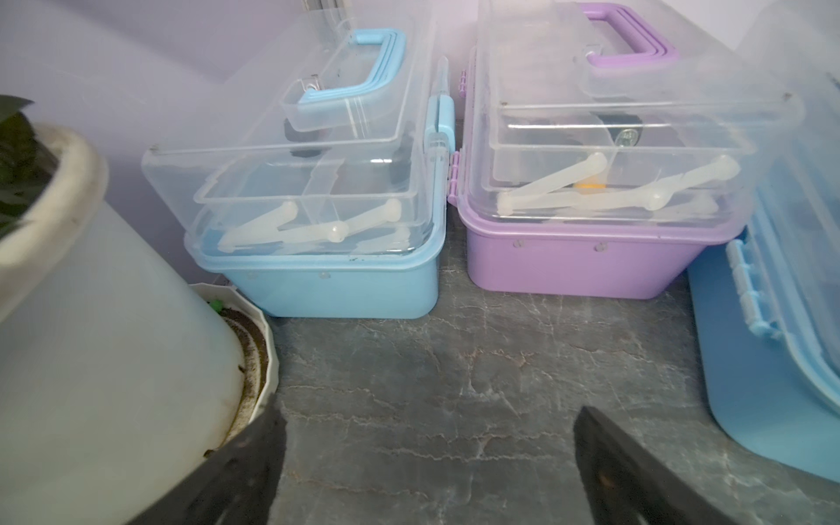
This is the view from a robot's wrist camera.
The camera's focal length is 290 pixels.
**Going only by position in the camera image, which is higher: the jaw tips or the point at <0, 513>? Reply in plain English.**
In the camera image, the jaw tips appear higher than the point at <0, 513>.

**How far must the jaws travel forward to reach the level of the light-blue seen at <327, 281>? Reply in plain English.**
Approximately 0.097 metres.

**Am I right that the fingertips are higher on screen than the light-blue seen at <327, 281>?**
No.

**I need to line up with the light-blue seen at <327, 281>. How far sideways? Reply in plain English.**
Around 0.060 metres left.

